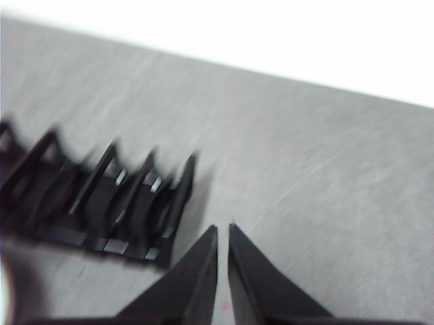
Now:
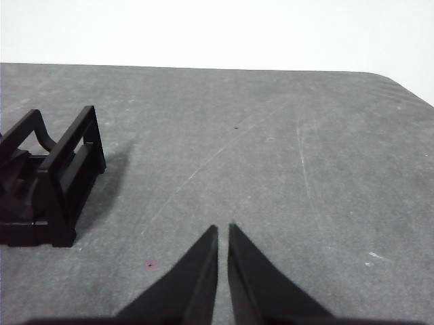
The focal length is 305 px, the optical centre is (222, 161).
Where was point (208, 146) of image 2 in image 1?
[276, 185]
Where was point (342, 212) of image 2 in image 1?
[380, 288]
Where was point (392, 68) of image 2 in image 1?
out of view
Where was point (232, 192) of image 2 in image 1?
[292, 245]
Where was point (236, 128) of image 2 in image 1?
[303, 166]
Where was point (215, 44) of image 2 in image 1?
[299, 56]
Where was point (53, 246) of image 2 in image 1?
[157, 269]
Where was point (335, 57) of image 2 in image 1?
[416, 90]
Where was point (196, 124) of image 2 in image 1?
[268, 154]
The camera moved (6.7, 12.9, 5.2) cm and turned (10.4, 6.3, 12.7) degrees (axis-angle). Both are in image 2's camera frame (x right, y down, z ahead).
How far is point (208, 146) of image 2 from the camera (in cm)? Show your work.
Same point in image 1: (276, 185)
Lens distortion: small
With the camera's turn undone = (276, 185) rotated by (-10.4, -6.3, -12.7) degrees = (253, 232)
Parallax in y = 232 - 146 = 86 px
Pixels from centre = 232 - 161 = 71 px
Depth = (focal length * move down - pixels from centre * move ahead) / parallax = (305 * 12.9 - 71 * 5.2) / 86 = (3934.5 - 369.2) / 86 = 3565.3 / 86 = 41.5 cm
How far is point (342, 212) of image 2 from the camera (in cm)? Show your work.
Same point in image 1: (380, 288)
Lens distortion: small
With the camera's turn undone = (380, 288) rotated by (-10.4, -6.3, -12.7) degrees = (381, 312)
Parallax in y = 312 - 212 = 100 px
Pixels from centre = 312 - 161 = 151 px
Depth = (focal length * move down - pixels from centre * move ahead) / parallax = (305 * 12.9 - 151 * 5.2) / 100 = (3934.5 - 785.2) / 100 = 3149.3 / 100 = 31.5 cm
